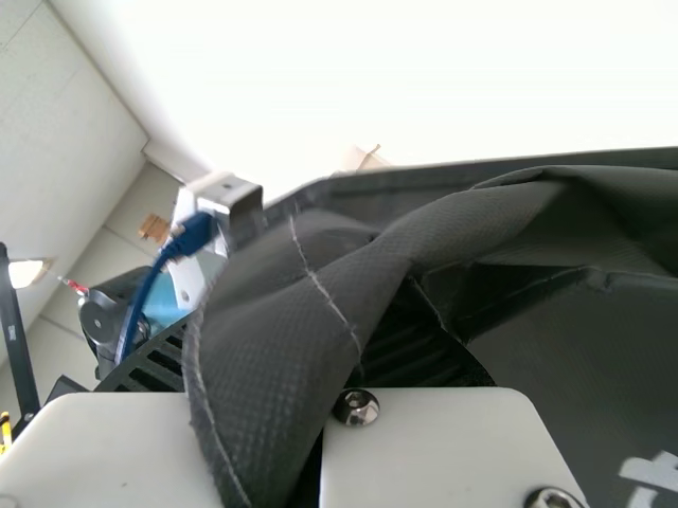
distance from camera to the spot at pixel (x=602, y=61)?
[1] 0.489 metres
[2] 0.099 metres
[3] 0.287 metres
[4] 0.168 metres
[1] 0.489 metres
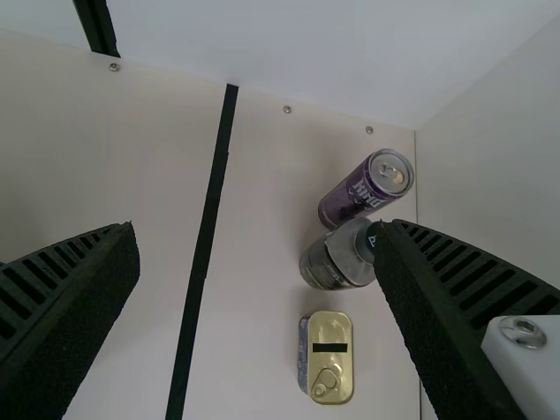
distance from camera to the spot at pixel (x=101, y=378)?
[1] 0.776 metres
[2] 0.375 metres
[2] 0.375 metres
